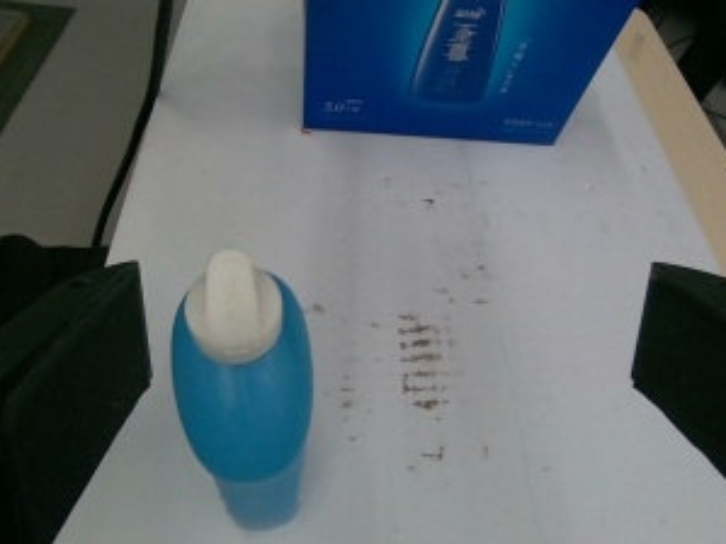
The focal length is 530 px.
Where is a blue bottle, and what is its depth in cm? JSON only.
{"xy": [241, 343], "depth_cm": 17.3}
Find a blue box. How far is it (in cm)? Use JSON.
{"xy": [457, 52], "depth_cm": 42.7}
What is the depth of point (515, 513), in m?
0.323
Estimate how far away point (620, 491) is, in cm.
33.5
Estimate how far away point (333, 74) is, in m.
0.446
